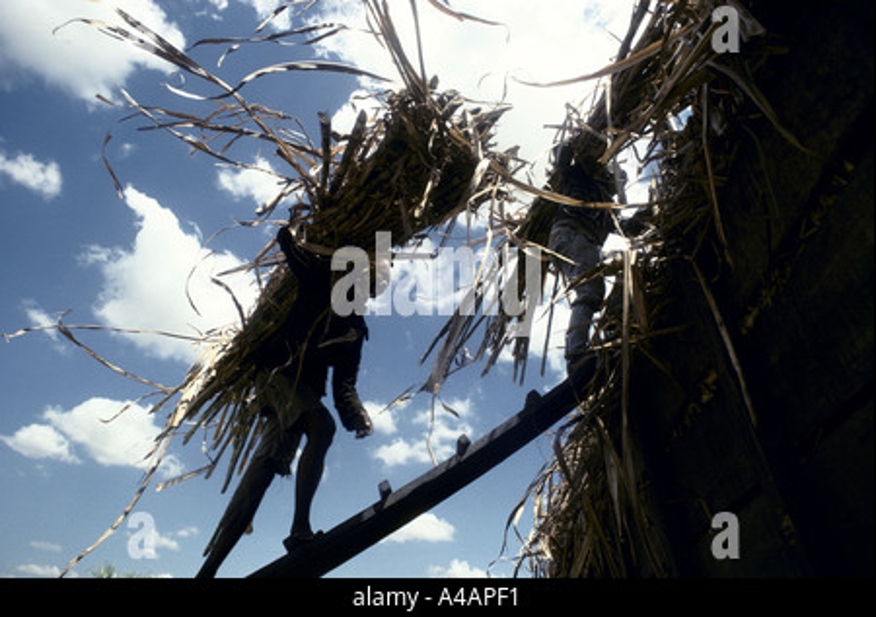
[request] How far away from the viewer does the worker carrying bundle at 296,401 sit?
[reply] around 3.26 m
